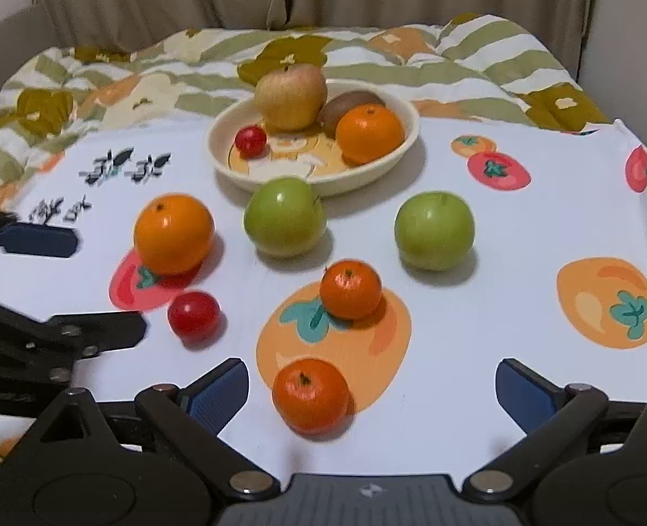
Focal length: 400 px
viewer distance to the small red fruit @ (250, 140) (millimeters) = 361
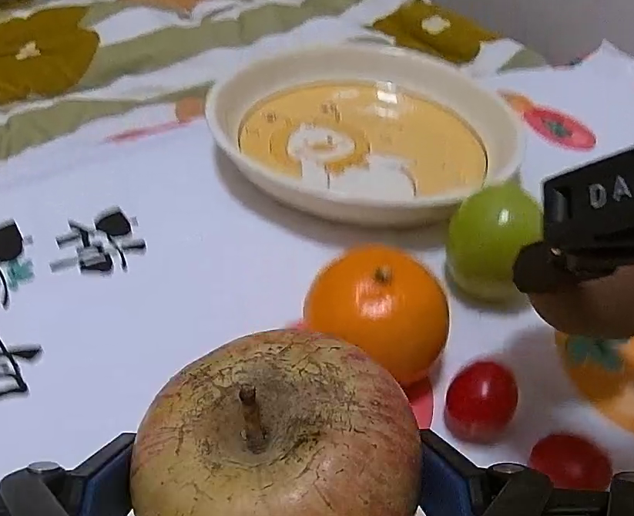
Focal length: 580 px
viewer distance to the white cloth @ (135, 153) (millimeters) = 362
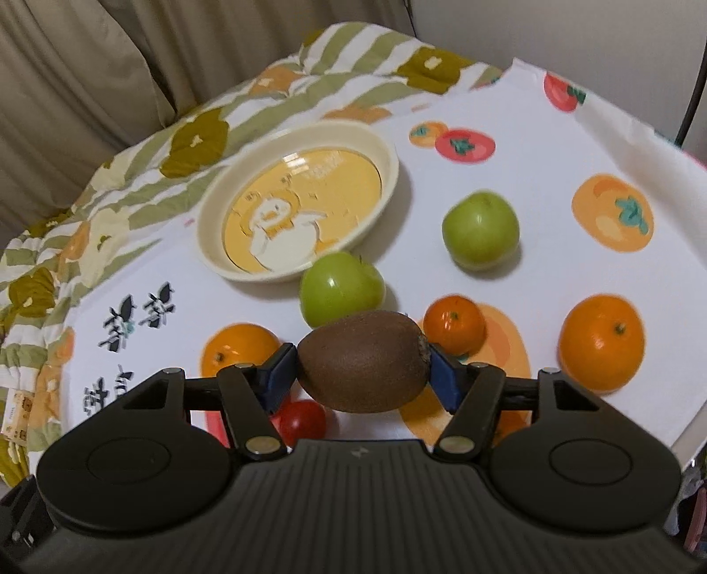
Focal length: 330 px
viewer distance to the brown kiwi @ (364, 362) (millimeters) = 120
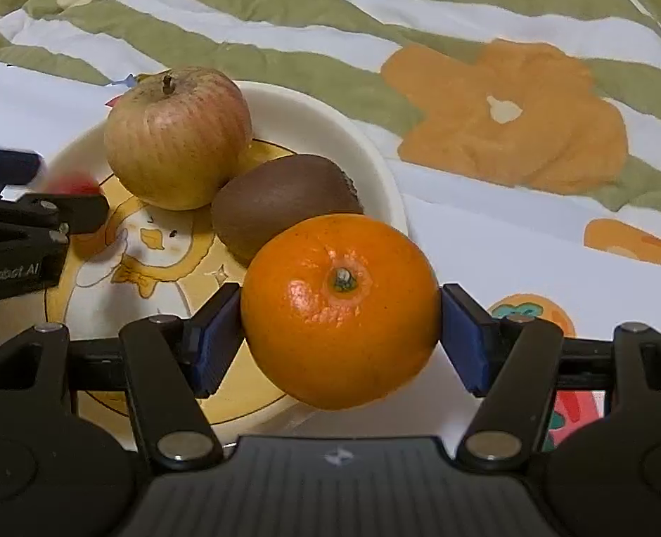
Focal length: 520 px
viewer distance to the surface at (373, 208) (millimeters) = 231
